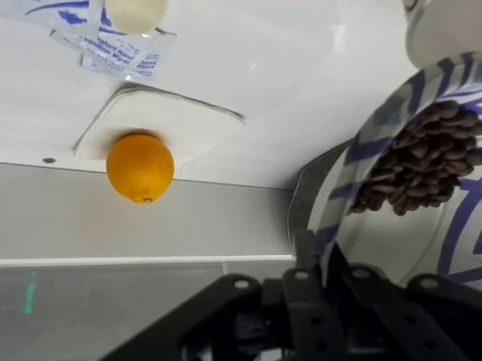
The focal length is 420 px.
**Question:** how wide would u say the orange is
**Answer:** 2.4 in.

